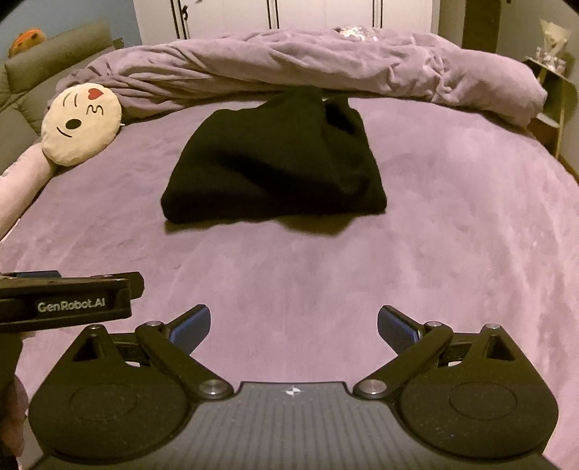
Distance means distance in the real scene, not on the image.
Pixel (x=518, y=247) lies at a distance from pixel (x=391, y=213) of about 19.1 cm.
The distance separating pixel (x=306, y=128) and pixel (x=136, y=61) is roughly 75.8 cm.
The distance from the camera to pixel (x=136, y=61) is 62.7 cm.
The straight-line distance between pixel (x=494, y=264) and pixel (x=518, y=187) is 22.3 cm.
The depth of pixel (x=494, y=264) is 26.0 cm.
